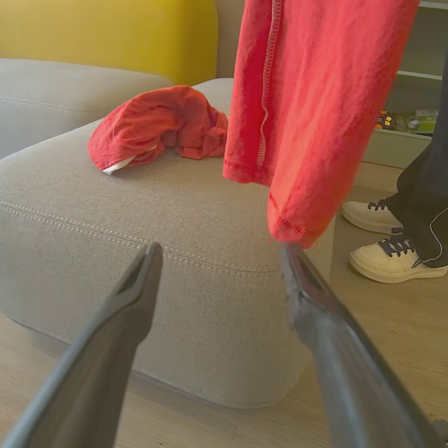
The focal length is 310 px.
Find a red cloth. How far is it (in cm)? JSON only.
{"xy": [170, 117], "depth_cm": 44.3}
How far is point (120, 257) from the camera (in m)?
0.361
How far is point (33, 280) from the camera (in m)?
0.424
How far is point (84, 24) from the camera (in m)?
1.236
